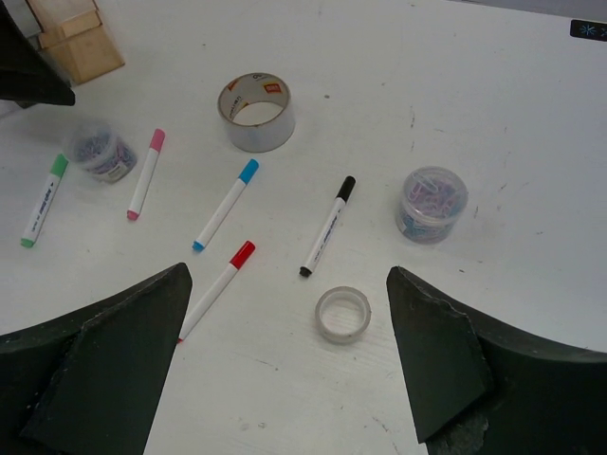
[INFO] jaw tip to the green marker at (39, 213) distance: 41.4 centimeters.
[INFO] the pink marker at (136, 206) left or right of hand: Left.
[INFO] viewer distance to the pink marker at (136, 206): 42.0 centimeters.
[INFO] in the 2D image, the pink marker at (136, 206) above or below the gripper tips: Above.
